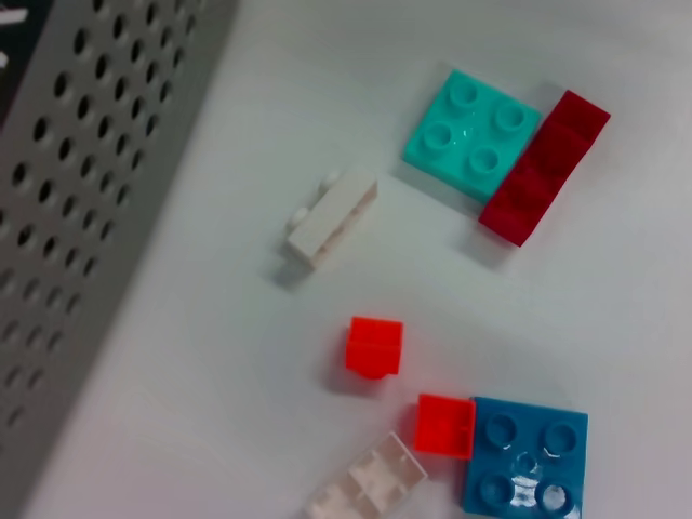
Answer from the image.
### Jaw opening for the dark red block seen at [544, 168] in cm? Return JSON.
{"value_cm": 1.5}

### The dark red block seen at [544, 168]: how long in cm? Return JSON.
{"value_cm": 4.9}

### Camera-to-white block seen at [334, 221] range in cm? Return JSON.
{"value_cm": 19.4}

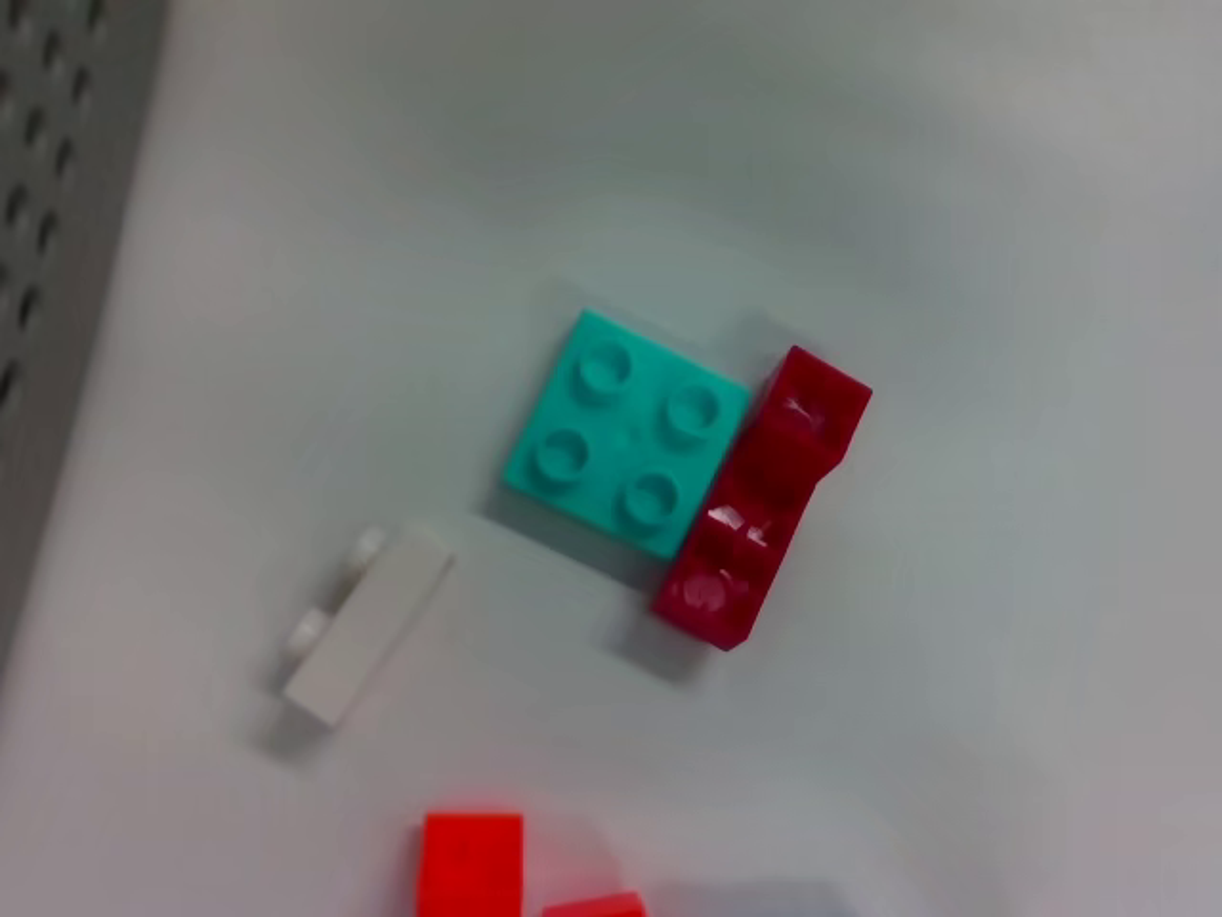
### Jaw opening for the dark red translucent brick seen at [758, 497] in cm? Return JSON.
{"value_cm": 1.5}

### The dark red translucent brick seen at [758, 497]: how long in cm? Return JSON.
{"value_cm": 5.0}

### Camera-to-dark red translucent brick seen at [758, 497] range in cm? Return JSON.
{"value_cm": 19.0}

